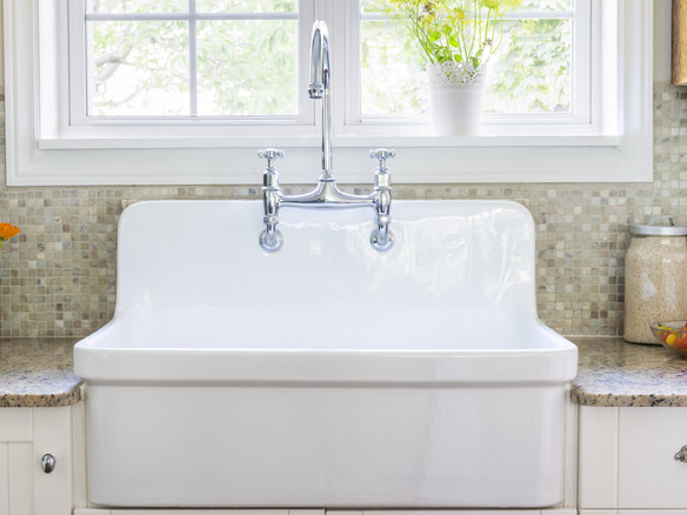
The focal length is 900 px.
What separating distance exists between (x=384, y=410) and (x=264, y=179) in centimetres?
59

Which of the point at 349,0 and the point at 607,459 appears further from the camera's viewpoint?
the point at 349,0

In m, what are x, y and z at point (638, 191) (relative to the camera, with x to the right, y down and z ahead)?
(0.65, -0.15, 1.99)

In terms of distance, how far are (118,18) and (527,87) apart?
97 centimetres

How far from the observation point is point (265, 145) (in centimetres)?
196

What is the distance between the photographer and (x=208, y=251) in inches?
74.0

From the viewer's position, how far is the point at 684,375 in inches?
62.2

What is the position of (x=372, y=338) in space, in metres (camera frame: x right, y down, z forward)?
(0.06, 0.17, 1.87)

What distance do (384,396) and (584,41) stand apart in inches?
43.2

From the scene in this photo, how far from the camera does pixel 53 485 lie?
4.77 ft

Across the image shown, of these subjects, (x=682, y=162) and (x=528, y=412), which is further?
(x=682, y=162)

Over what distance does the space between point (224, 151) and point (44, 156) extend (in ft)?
1.31

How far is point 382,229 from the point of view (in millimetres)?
1865

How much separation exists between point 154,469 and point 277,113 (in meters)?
0.95

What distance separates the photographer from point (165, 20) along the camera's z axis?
6.87 feet

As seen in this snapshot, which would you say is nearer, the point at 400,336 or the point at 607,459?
the point at 607,459

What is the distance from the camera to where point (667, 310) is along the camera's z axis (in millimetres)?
1887

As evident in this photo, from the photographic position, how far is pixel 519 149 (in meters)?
1.98

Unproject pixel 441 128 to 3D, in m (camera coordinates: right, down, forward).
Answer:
(0.22, -0.29, 1.99)

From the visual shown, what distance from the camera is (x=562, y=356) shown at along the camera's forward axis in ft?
4.68

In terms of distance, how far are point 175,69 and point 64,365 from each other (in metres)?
0.79
